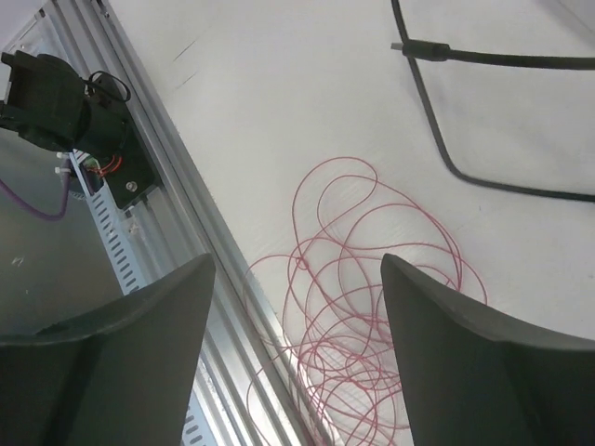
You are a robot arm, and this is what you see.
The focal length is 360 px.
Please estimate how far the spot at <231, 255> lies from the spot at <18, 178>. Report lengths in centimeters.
40.8 cm
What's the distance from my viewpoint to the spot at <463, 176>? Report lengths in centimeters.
33.7 cm
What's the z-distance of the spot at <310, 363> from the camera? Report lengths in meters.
0.361 m
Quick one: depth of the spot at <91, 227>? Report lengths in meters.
0.489 m
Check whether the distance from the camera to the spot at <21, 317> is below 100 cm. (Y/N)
Y
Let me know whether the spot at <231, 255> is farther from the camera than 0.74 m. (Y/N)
N
